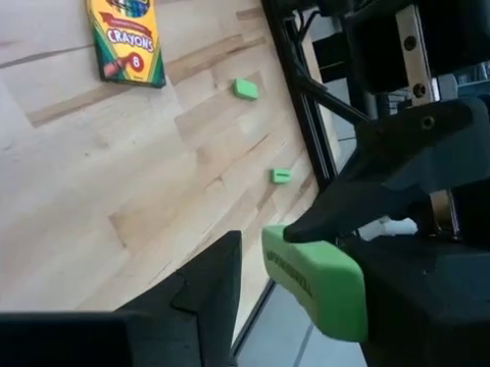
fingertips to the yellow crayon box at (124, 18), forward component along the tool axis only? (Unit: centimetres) 23.9 cm
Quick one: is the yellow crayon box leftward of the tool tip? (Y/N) Y
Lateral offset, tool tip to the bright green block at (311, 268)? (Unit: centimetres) Right: 0.4 cm
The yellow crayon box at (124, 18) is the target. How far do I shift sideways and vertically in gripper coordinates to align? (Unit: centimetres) Left: 13.5 cm, up: 9.8 cm
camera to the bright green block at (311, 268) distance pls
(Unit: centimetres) 8.8 cm
